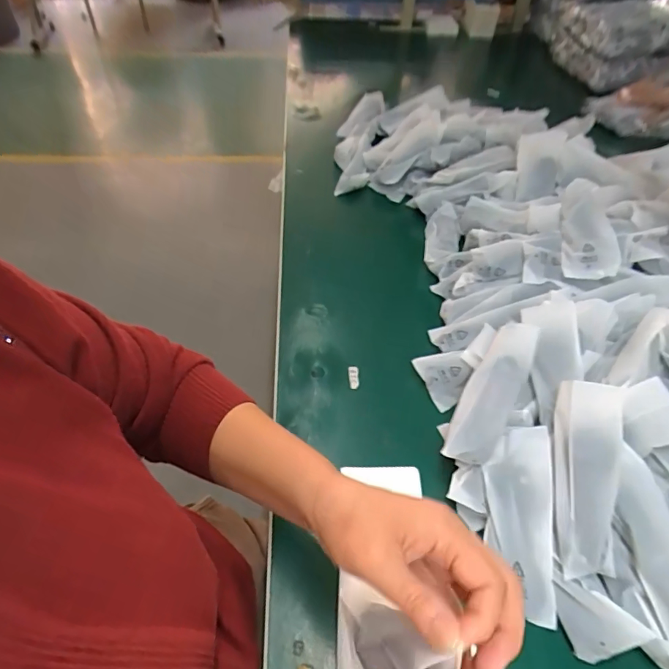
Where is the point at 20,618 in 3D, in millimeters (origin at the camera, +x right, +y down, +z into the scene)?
(-123, 112, 182)

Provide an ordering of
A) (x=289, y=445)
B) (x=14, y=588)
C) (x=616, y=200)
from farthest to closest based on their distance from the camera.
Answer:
(x=616, y=200) → (x=289, y=445) → (x=14, y=588)

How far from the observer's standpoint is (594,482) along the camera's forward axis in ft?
1.220

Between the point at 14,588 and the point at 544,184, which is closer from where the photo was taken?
the point at 14,588

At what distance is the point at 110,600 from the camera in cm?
21.2

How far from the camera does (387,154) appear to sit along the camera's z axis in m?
0.791

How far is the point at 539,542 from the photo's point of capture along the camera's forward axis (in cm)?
38.4

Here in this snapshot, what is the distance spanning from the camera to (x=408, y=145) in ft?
2.597

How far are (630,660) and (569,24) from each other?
1.565 meters

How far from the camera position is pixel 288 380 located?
1.701ft

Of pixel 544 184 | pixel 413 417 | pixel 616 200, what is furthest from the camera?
pixel 544 184

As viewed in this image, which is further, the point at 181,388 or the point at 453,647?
the point at 181,388

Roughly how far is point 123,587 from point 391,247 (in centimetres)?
71.0

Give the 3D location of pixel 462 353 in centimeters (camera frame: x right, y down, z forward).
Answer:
(13.9, 2.1, 50.2)

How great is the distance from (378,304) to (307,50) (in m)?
1.270

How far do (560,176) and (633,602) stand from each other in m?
0.530

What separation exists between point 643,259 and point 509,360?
21.6 cm

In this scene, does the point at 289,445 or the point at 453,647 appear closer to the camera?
the point at 453,647

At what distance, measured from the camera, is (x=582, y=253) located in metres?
0.522

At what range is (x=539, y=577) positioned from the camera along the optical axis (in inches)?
14.64

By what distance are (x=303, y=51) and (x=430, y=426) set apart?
159.4 centimetres

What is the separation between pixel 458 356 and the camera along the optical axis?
1.644 feet

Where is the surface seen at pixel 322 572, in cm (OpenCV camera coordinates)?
(-1.1, 22.4, 43.6)
